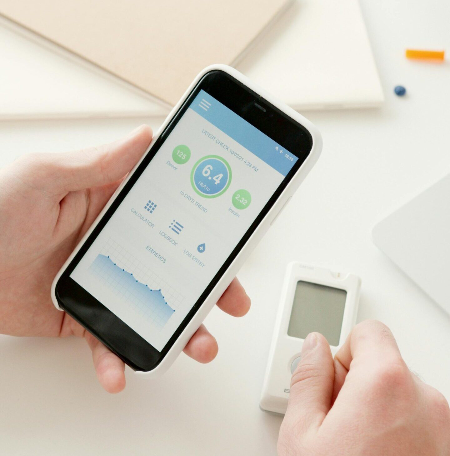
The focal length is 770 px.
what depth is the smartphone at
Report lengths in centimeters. 36.9cm
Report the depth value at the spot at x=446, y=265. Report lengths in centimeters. 40.6cm
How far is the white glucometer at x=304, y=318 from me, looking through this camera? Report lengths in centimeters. 38.9cm
